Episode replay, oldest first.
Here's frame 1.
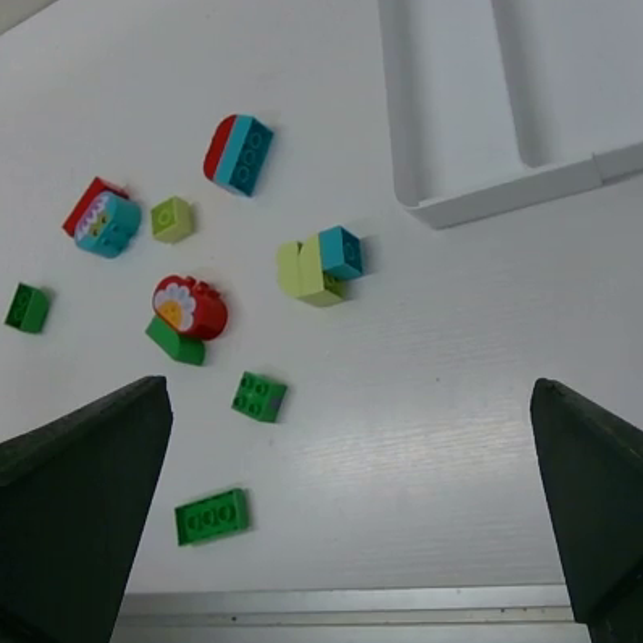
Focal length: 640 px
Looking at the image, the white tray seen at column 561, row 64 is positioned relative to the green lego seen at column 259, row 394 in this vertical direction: up.
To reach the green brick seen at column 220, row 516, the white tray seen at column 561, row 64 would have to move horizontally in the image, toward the left.
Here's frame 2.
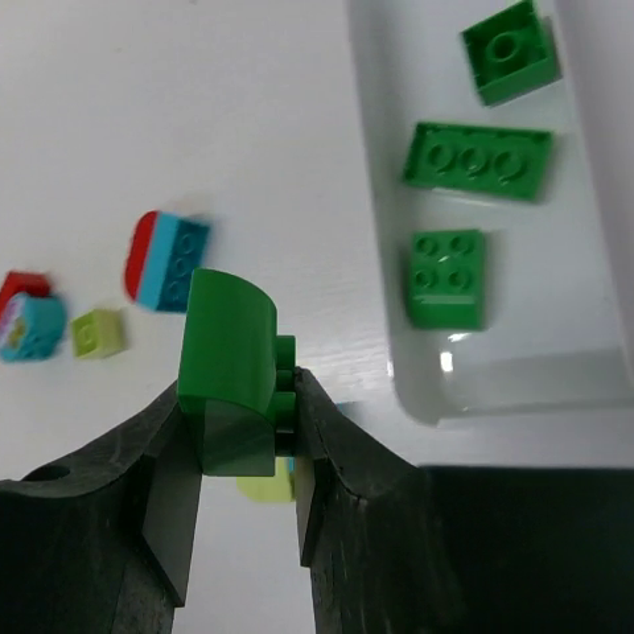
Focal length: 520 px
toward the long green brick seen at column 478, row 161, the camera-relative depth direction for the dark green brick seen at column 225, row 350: farther
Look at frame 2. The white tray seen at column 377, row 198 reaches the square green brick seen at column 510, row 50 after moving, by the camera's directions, 5.9 centimeters right, 6.6 centimeters up and 1.1 centimeters back.
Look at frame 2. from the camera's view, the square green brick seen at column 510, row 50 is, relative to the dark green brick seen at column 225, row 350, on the right.
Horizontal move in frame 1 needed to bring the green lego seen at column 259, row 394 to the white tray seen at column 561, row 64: right.
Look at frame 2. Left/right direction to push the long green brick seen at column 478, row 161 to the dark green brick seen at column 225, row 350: left.
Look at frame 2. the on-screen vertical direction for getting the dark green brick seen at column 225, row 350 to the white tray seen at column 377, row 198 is up
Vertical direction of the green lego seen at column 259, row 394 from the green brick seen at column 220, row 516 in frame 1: up
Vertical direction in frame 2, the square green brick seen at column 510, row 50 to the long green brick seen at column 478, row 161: down.
